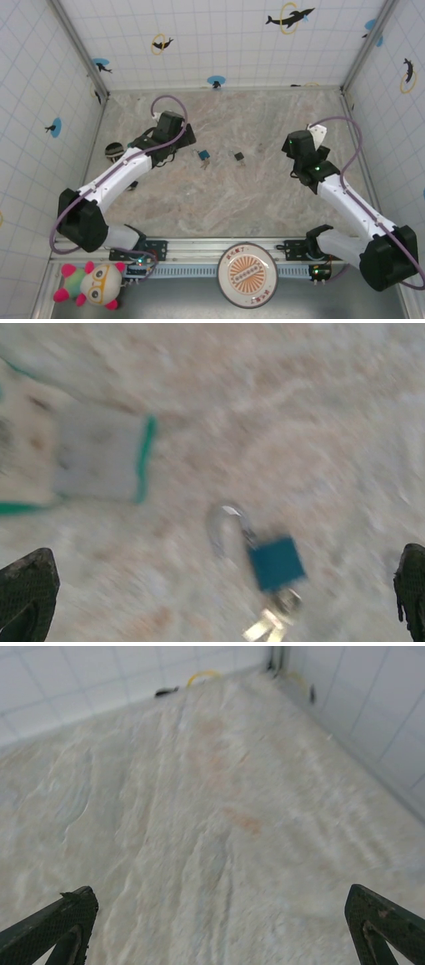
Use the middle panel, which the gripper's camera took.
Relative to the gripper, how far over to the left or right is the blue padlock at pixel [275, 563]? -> Right 3.9 cm.
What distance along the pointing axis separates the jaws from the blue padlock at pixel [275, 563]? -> 12.6 cm.
